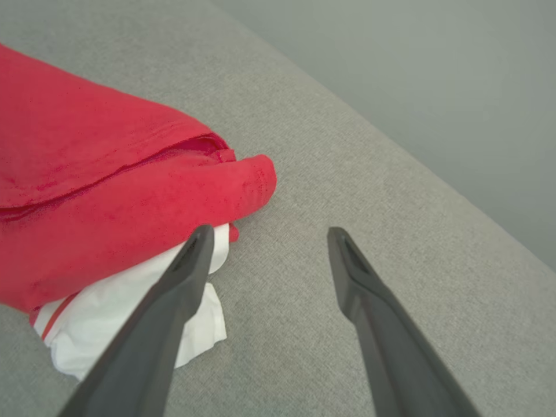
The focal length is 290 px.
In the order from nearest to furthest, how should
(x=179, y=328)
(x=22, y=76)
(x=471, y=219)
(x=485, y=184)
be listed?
(x=179, y=328) → (x=22, y=76) → (x=471, y=219) → (x=485, y=184)

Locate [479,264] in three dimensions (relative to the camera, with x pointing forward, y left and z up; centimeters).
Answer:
(29.8, -20.5, -5.8)

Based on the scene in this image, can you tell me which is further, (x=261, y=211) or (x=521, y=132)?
(x=521, y=132)

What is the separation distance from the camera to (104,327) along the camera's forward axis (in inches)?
6.78

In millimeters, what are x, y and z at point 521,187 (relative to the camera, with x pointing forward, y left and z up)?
(482, -401, 34)

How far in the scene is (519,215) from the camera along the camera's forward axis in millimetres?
512

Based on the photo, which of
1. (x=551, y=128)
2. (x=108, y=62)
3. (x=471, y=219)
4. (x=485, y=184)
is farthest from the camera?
(x=485, y=184)

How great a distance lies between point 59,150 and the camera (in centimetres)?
17.1

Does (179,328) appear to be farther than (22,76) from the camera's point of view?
No

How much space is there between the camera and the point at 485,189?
20.63 inches

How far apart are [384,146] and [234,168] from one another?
21.7 cm

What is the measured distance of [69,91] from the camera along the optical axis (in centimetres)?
18.7

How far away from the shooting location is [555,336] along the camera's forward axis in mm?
286

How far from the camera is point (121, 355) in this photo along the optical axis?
56mm

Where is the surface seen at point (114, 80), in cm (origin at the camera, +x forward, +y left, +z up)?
(27.8, 16.8, 13.2)

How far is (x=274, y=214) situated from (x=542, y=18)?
0.40 m

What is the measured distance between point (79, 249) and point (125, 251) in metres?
0.02

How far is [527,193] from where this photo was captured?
480mm

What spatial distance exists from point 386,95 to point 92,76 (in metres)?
0.48

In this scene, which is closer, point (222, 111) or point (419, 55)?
point (222, 111)

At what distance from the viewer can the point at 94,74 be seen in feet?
0.91

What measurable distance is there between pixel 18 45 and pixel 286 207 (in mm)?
334

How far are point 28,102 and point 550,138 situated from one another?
60.1 centimetres
